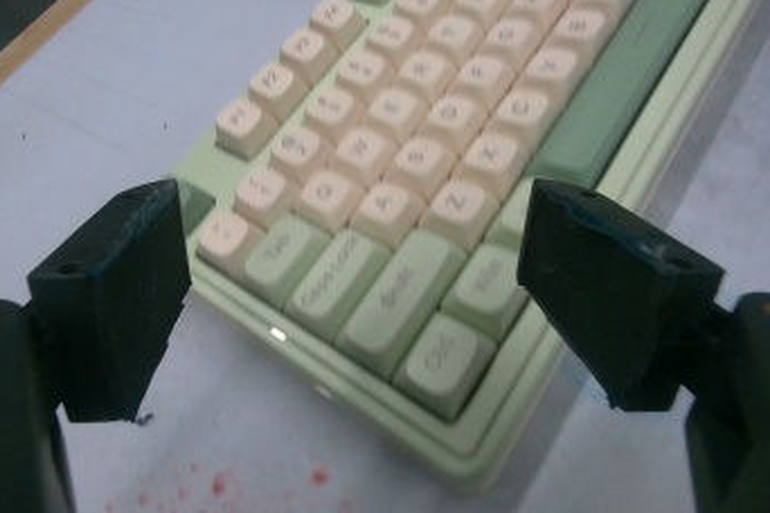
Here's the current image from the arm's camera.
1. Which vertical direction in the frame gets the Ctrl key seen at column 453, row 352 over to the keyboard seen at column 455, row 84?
up
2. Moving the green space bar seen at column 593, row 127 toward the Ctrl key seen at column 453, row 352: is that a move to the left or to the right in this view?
left
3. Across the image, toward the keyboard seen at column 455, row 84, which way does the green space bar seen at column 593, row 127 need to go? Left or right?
left
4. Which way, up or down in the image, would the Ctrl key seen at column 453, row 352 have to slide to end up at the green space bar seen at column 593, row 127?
up
